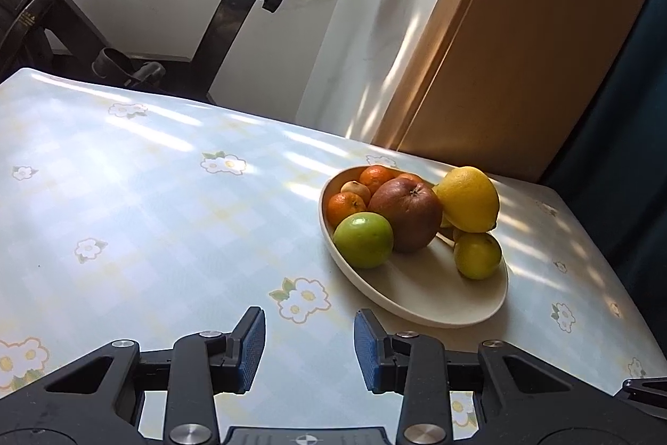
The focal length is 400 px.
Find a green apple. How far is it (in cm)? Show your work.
Position in the image: (363, 238)
Edge pixels: (339, 252), (391, 227)
Size in pixels = √((391 − 339)² + (252 − 227)²) = 58 px
Physical size ≈ 4.6 cm
Depth = focal length × physical size ÷ size in pixels = 400 × 4.6 ÷ 58 = 31.7 cm
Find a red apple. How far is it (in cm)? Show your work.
Position in the image: (411, 207)
Edge pixels: (388, 181), (428, 243)
Size in pixels = √((428 − 388)² + (243 − 181)²) = 74 px
Physical size ≈ 6.6 cm
Depth = focal length × physical size ÷ size in pixels = 400 × 6.6 ÷ 74 = 35.7 cm
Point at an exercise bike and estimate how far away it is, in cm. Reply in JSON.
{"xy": [20, 0], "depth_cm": 54.7}
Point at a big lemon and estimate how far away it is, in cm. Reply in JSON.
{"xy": [467, 195], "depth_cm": 33.4}
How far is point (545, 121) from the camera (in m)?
0.557
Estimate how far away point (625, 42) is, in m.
0.456
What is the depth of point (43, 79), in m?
0.404
